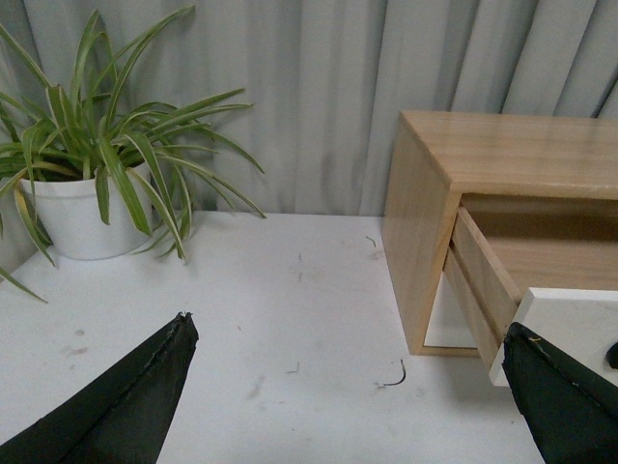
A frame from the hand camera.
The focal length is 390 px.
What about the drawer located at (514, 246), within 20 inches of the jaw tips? Yes.
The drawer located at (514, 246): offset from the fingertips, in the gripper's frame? Right: 7.9 inches, then down: 5.3 inches, then forward: 10.1 inches.
